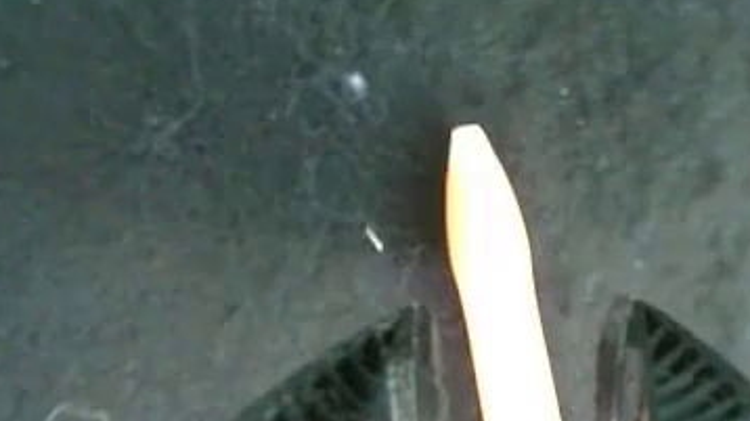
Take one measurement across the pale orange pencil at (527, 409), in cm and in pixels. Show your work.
Physical span: about 1.1 cm
Edge pixels: (483, 419), (557, 404)
Span in the image = sqrt((557 - 483)^2 + (419 - 404)^2) = 76 px
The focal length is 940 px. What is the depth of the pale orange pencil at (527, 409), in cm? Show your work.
Depth = focal length * physical span / span in the image = 940 * 1.1 / 76 = 13.6 cm
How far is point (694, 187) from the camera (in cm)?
15.3
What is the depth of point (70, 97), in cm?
12.4
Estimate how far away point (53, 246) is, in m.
0.13
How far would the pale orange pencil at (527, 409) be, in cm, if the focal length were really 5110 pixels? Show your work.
Depth = focal length * physical span / span in the image = 5110 * 1.1 / 76 = 74.0 cm
